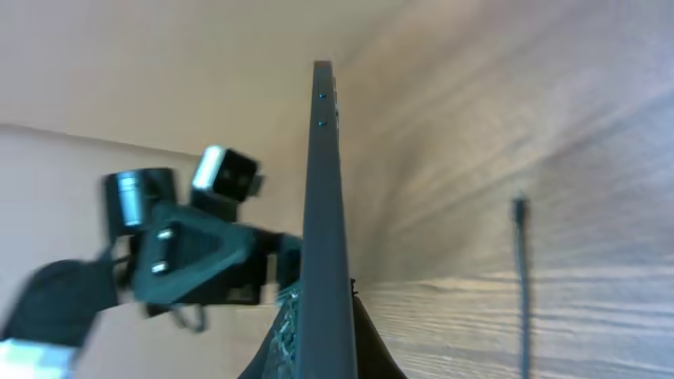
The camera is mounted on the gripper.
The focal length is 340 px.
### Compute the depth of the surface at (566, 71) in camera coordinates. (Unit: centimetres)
29.8

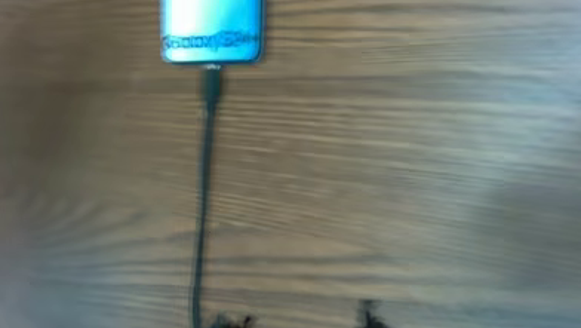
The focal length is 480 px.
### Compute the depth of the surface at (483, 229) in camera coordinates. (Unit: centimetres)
22.1

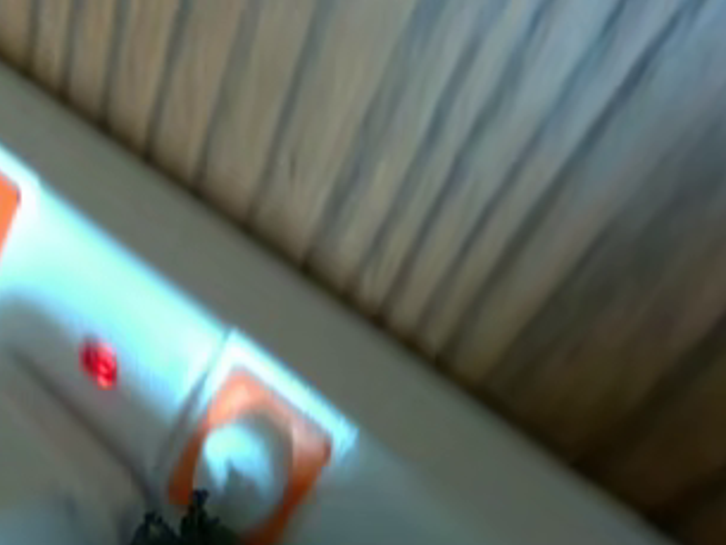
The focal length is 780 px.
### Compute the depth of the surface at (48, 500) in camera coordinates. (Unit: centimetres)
8.1

